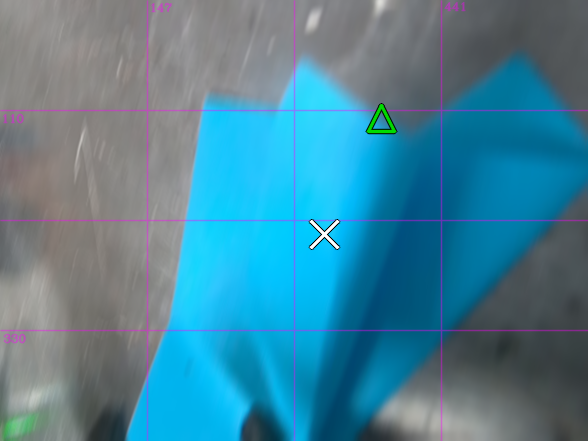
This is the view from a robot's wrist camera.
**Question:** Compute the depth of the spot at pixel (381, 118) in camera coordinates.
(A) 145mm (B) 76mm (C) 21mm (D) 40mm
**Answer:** B

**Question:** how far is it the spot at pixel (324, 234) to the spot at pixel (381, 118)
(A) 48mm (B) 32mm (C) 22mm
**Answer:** C

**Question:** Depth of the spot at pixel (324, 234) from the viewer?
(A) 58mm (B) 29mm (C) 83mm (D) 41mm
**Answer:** C

